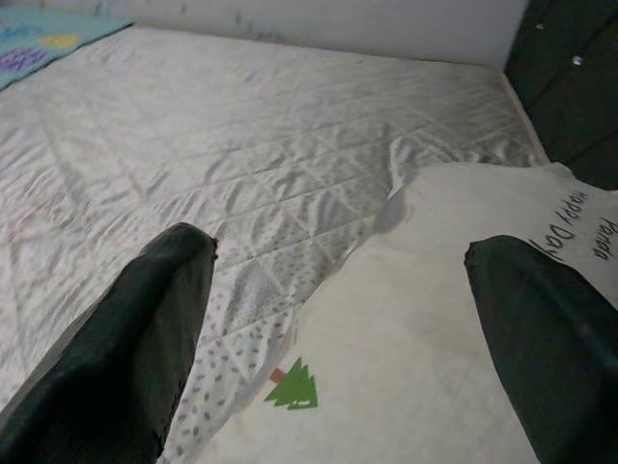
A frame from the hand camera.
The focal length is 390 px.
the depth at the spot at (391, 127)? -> ~87.9 cm.
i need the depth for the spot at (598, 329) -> ~6.3 cm.
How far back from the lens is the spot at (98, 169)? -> ~69.7 cm.
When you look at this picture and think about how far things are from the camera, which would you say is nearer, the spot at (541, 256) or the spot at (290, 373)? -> The spot at (541, 256).
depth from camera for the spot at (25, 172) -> ~68.3 cm.
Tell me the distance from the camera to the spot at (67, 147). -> ~74.4 cm.
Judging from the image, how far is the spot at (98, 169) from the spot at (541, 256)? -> ~75.5 cm.
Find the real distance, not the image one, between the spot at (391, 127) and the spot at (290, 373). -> ~68.9 cm.
